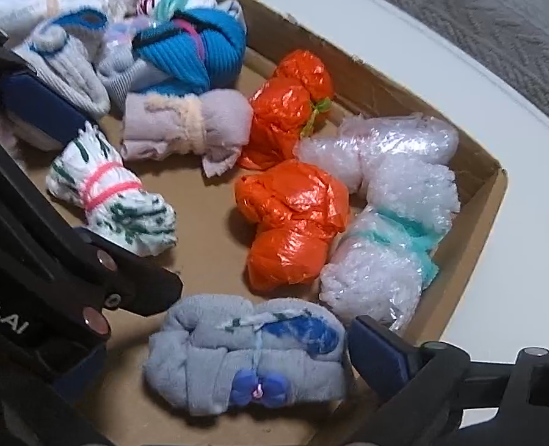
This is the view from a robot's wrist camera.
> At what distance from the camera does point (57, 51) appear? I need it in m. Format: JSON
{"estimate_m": 0.181}
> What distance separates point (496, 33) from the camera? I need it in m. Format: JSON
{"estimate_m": 0.856}
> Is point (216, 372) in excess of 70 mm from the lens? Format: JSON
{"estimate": true}
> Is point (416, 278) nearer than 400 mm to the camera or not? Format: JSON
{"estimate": true}
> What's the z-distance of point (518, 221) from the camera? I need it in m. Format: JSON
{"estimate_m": 0.263}
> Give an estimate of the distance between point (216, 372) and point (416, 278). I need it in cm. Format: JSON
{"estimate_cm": 8.3}
